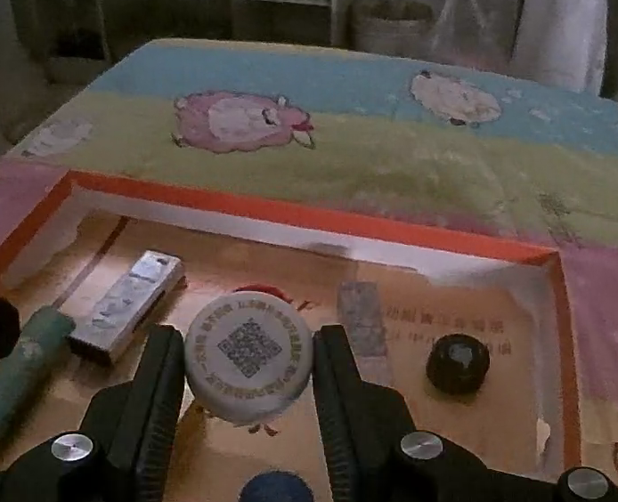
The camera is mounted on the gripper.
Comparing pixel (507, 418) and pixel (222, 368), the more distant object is pixel (507, 418).
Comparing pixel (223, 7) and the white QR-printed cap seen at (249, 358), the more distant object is pixel (223, 7).
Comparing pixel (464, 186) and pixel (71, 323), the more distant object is pixel (464, 186).
